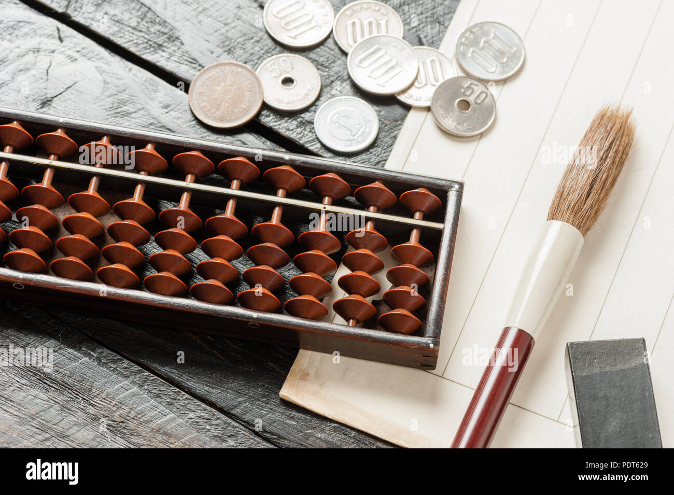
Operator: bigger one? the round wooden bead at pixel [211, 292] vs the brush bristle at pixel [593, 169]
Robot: The brush bristle is the larger one.
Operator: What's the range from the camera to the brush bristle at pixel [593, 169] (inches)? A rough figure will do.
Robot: I'd say 11 inches.
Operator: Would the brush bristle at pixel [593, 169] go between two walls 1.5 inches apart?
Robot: yep
